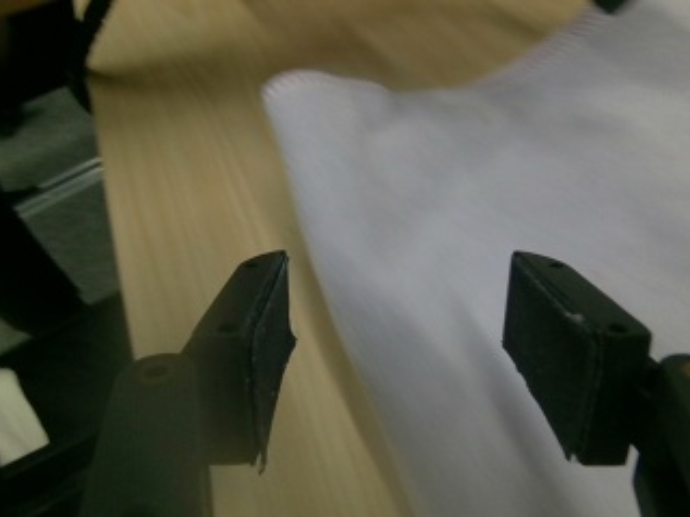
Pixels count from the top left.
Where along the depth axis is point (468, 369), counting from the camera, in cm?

Close to 14.3 cm.

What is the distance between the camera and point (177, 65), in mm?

Close to 265 mm.

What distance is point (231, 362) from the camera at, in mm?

Around 73 mm.

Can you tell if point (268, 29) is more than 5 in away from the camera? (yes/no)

yes

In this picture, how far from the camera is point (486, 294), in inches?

6.1 in, roughly.

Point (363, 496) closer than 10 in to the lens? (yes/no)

yes

